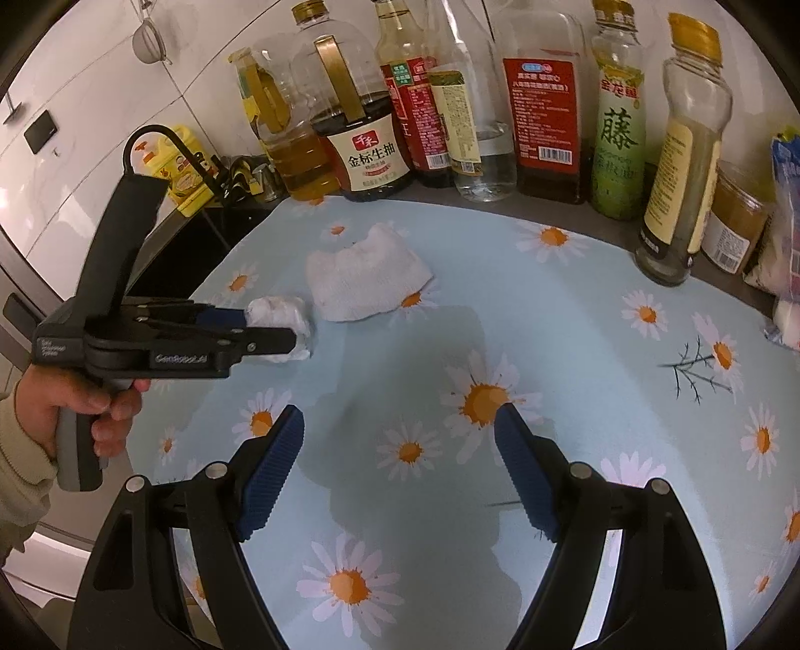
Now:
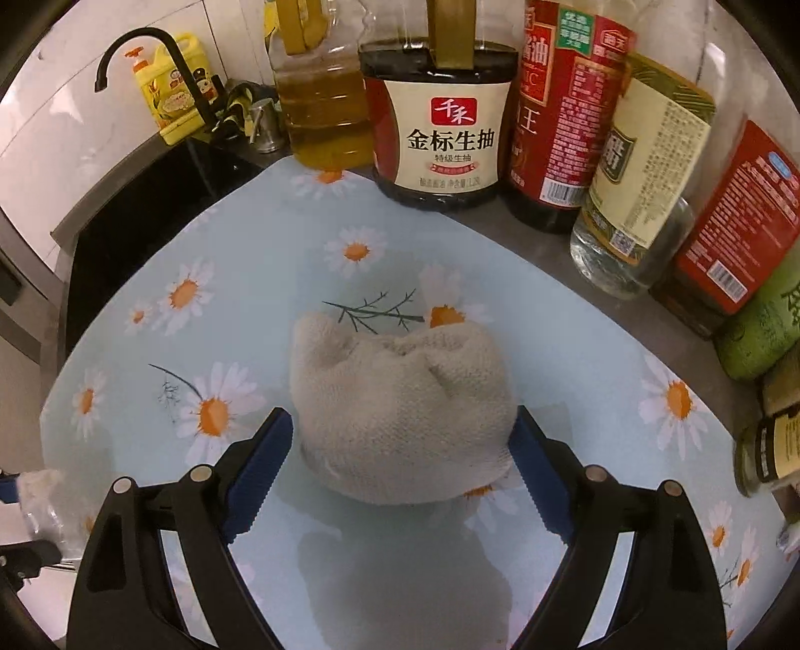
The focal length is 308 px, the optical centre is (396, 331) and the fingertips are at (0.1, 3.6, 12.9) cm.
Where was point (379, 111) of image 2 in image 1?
[331, 154]
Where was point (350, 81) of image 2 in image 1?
[312, 141]
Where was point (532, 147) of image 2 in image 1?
[413, 143]
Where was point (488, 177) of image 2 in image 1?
[400, 169]
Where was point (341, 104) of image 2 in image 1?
[311, 155]
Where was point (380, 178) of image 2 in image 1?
[345, 192]
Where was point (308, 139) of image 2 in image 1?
[297, 181]
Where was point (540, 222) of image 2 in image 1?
[441, 184]
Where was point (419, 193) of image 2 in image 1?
[366, 191]
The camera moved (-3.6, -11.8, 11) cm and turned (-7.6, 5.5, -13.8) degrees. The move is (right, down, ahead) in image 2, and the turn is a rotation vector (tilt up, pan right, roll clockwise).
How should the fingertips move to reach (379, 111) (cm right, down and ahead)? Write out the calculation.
Same point in image 1: (331, 154)
Lens distortion: too large to triangulate
Estimated depth ≈ 15.0 cm
Right of the camera ≈ -1.0 cm
Down from the camera ≈ -13.3 cm
From the fingertips = (right, down, depth) − fingertips = (-1.0, -13.3, 15.0) − (0.1, 3.6, 12.9) = (-1.1, -16.9, 2.1) cm
Between the fingers? no
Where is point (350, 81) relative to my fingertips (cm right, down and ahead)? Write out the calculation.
Same point in image 1: (312, 141)
Lens distortion: too large to triangulate
Estimated depth ≈ 17.2 cm
Right of the camera ≈ -3.5 cm
Down from the camera ≈ -18.8 cm
From the fingertips = (right, down, depth) − fingertips = (-3.5, -18.8, 17.2) − (0.1, 3.6, 12.9) = (-3.6, -22.4, 4.3) cm
Between the fingers? no
